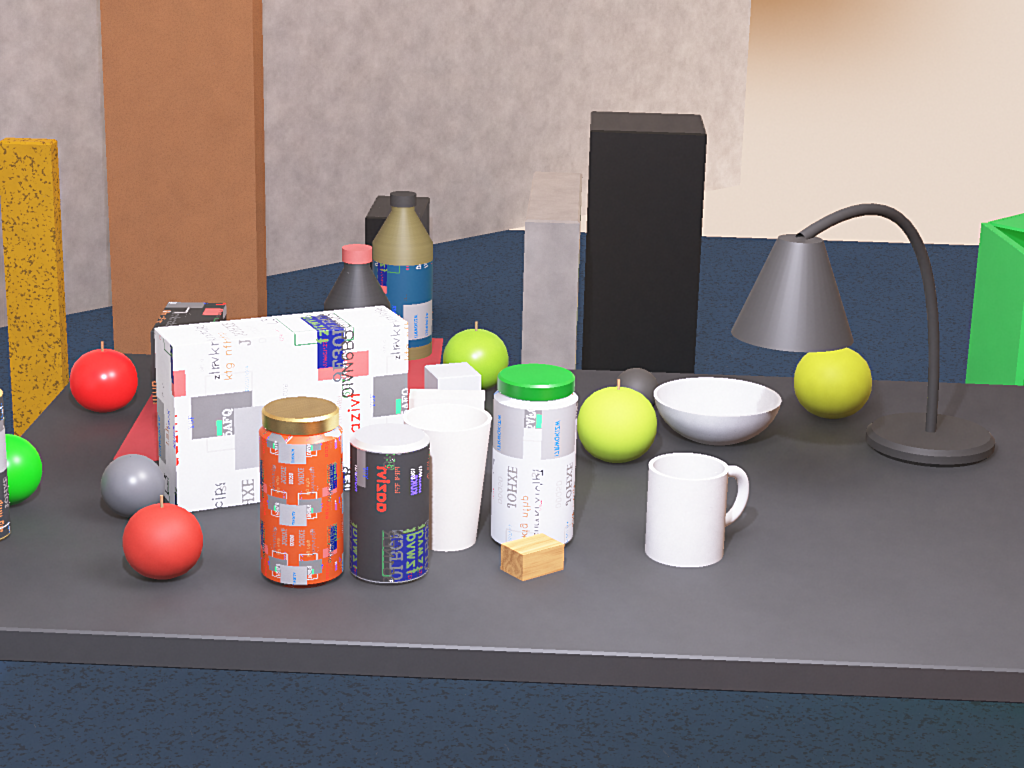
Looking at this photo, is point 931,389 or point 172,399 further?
point 931,389

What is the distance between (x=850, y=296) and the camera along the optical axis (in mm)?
5804

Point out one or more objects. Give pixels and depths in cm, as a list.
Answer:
- ball (132, 484): 167.2 cm
- mug (690, 508): 160.9 cm

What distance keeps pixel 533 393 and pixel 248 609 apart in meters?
0.296

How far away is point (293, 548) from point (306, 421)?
108mm

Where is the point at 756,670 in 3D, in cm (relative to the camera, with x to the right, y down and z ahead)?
(18.7, 21.9, 145.9)

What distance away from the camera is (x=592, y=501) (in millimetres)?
1769

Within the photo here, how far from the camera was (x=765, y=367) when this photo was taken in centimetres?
506.7

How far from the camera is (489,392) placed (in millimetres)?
2079

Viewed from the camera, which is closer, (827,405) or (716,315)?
(827,405)

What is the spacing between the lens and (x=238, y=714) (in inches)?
122.77

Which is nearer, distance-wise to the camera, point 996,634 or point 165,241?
point 996,634

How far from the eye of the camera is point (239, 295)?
4361mm

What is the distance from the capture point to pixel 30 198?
340.6 cm

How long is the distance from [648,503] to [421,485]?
0.209 meters

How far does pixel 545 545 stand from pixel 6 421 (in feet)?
10.318

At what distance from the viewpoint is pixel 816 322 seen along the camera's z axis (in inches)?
66.05

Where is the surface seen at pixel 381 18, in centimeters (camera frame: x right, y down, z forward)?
(-40.8, -114.2, 595.6)
